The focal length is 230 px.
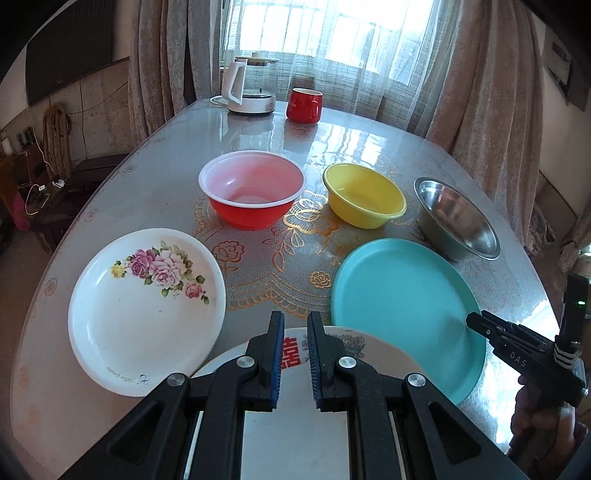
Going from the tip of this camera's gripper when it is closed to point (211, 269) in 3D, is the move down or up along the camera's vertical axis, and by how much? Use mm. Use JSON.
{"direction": "up", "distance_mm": 25}

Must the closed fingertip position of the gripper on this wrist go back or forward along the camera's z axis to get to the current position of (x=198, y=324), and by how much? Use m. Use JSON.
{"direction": "forward", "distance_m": 0.040}

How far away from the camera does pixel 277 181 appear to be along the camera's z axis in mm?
272

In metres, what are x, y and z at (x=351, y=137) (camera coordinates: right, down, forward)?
(0.149, -0.308, 0.509)

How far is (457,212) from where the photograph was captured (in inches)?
12.43

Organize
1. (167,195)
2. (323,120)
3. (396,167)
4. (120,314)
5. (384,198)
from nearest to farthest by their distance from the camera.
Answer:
(120,314) → (167,195) → (384,198) → (396,167) → (323,120)

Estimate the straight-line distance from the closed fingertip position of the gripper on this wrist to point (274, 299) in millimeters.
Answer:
74

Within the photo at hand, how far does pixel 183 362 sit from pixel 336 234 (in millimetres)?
212

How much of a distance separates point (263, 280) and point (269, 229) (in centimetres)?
6.8

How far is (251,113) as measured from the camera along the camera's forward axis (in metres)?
0.502

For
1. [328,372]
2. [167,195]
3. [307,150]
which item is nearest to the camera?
[328,372]

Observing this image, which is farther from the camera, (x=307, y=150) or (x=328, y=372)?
(x=307, y=150)

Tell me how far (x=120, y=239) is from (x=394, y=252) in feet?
1.018

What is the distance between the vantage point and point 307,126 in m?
0.505

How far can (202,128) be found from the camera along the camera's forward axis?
42.8 centimetres

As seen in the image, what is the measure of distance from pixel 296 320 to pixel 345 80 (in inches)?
41.46

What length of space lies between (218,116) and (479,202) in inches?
29.41

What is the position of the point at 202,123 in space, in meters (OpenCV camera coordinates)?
(-0.219, -0.325, 0.448)

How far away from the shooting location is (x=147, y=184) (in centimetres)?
28.0

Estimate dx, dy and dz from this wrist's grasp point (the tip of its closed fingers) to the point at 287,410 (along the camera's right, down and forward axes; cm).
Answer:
(-0.4, 7.3, 0.4)

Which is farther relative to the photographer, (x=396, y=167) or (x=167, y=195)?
(x=396, y=167)

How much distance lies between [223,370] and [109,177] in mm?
412

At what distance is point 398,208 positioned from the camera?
0.893ft

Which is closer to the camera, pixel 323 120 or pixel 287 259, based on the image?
pixel 287 259

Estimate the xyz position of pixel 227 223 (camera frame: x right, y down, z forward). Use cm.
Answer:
(-7.6, -4.0, 25.3)

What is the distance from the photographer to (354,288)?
22.0 centimetres

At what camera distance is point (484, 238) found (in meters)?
0.276
